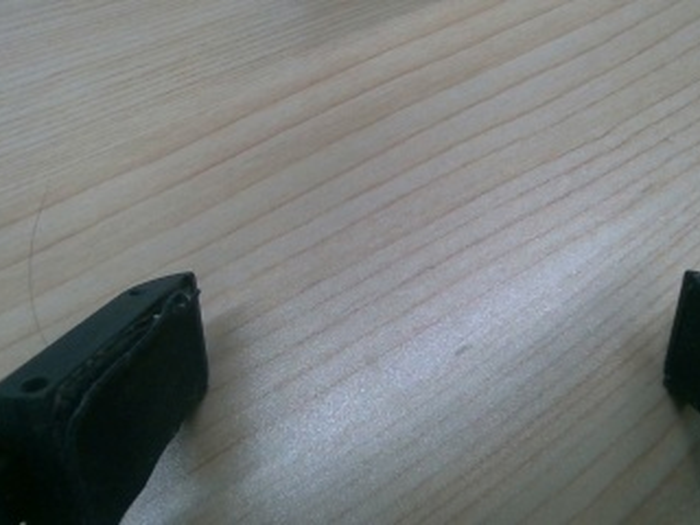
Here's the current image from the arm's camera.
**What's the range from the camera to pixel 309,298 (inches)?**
4.3

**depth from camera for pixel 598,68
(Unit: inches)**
5.2

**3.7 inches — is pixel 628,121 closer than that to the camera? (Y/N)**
N

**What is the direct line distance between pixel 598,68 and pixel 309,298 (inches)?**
4.2

